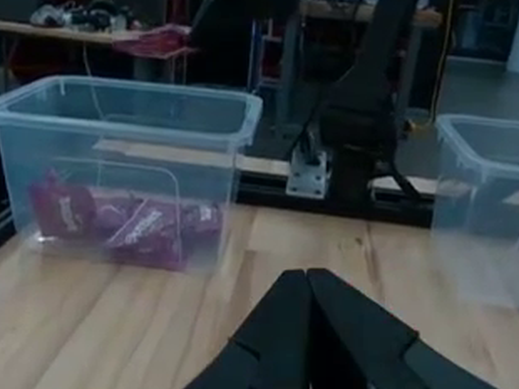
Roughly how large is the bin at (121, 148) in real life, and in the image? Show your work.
Actual size ≈ 22.3 cm
Opposite edges: (1, 158), (234, 184)
Size in the image = sqrt((234 - 1)^2 + (184 - 158)^2) = 234 px
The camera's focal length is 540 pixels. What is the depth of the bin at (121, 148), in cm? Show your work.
Distance = focal length * actual size / size in the image = 540 * 22.3 / 234 = 51.5 cm
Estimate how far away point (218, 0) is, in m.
0.479
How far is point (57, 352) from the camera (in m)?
0.421
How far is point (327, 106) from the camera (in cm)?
66.1
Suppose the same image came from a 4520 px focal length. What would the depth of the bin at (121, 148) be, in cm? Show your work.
Distance = focal length * actual size / size in the image = 4520 * 22.3 / 234 = 430.8 cm
